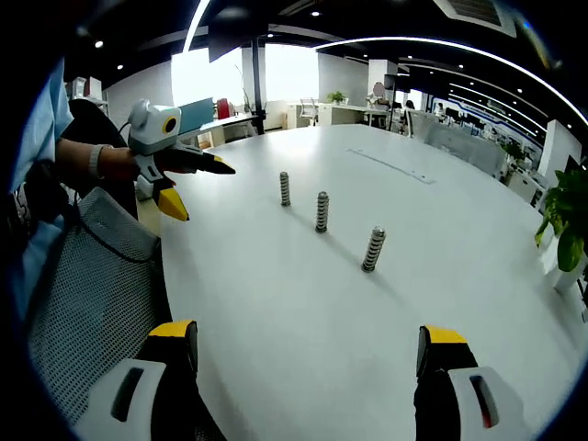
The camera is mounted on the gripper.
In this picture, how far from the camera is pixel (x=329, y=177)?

about 41.5 centimeters

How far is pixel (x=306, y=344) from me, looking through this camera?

about 15.4 centimeters

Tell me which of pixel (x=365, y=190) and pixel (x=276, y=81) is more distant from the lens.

pixel (x=276, y=81)

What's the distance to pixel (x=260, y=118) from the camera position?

about 95.1 centimeters

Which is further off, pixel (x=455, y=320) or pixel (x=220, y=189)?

pixel (x=220, y=189)

